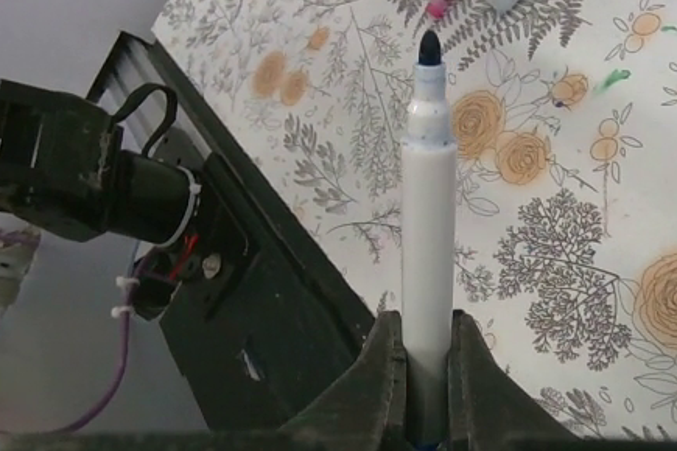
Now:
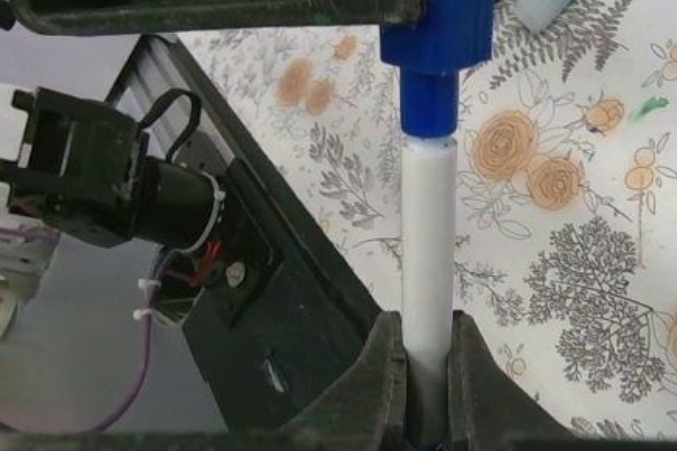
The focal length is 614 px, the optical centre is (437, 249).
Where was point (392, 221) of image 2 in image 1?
[365, 205]
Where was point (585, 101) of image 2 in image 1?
[551, 77]
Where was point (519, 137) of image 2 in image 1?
[487, 116]
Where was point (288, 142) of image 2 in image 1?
[263, 133]
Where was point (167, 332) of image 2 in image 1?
[145, 328]
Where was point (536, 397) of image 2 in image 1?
[506, 370]
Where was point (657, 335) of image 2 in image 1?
[623, 302]
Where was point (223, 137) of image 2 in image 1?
[199, 132]
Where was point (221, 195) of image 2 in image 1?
[197, 188]
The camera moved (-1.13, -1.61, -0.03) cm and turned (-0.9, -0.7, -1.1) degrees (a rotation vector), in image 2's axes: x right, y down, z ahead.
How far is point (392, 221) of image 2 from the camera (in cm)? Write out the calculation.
In image 1: (365, 205)
Lens distortion: small
Without the rotation = (365, 205) rotated by (0.9, 0.7, 1.1) degrees = (373, 194)
Disparity in y = 194 - 221 = -27 px
Pixels from centre = 194 - 249 = -55 px
Depth = (focal length × move down - pixels from centre × move ahead) / disparity = (614 × (-1.61) - (-55) × (-0.03)) / (-27) = (-988.54 - 1.65) / (-27) = -990.19 / (-27) = 36.7 cm
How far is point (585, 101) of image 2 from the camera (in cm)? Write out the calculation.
In image 1: (551, 77)
Lens distortion: small
Without the rotation = (551, 77) rotated by (0.9, 0.7, 1.1) degrees = (563, 68)
Disparity in y = 68 - 101 = -33 px
Pixels from centre = 68 - 249 = -181 px
Depth = (focal length × move down - pixels from centre × move ahead) / disparity = (614 × (-1.61) - (-181) × (-0.03)) / (-33) = (-988.54 - 5.43) / (-33) = -993.97 / (-33) = 30.1 cm
